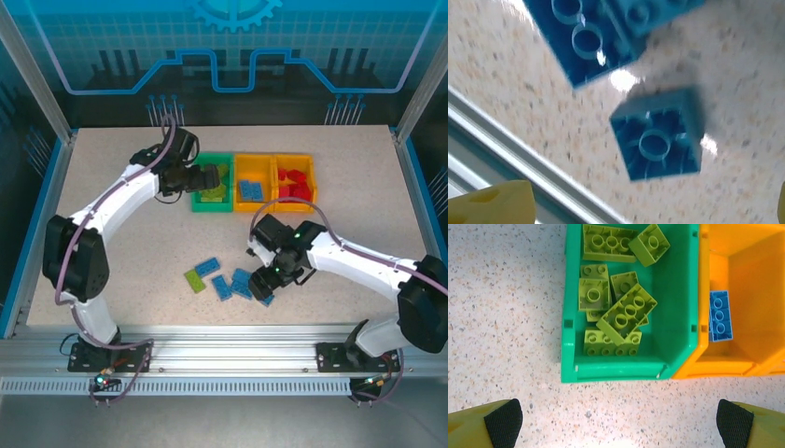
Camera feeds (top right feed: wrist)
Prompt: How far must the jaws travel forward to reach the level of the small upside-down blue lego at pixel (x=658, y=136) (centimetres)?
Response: Around 4.9 cm.

